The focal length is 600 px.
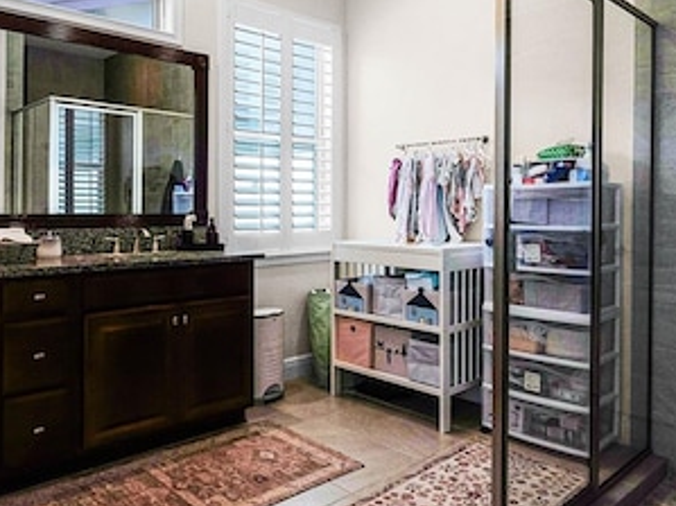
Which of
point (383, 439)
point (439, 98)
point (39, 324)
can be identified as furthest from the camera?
point (439, 98)

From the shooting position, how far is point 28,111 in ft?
9.70

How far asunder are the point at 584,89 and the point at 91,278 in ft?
7.65

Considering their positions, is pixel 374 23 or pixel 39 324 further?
pixel 374 23

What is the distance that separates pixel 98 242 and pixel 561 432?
249cm

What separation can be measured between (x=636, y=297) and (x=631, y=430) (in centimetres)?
57

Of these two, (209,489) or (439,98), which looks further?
(439,98)

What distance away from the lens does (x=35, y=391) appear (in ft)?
8.31

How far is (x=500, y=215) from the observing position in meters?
2.02

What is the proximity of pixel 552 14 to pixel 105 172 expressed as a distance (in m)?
2.40

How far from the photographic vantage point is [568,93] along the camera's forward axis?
265cm

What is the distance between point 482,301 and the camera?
3.57 meters

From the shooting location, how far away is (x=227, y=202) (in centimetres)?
386

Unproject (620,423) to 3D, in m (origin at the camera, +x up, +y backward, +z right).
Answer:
(-0.72, -2.66, 1.20)

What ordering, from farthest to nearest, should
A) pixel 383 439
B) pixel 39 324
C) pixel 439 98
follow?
pixel 439 98 → pixel 383 439 → pixel 39 324

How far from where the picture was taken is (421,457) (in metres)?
3.00

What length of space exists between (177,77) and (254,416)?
2.04 meters

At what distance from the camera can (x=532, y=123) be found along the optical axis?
8.00ft

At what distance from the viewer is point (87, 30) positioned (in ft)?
10.3

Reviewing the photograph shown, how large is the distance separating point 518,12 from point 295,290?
2.61 m

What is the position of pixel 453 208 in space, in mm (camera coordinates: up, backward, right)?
(284, -3697, 703)

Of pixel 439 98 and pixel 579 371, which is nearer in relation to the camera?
pixel 579 371

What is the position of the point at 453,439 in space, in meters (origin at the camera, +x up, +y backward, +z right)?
(-0.95, -3.23, 0.60)
